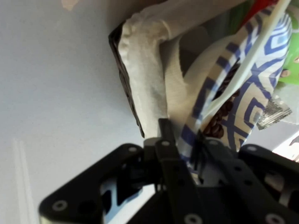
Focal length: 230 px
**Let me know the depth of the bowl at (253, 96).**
22.9 cm

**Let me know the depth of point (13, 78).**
19.3 cm

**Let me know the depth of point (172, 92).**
16.0 cm

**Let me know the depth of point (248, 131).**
23.1 cm

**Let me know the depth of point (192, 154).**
14.2 cm

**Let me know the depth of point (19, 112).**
20.8 cm

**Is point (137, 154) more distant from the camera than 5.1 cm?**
yes

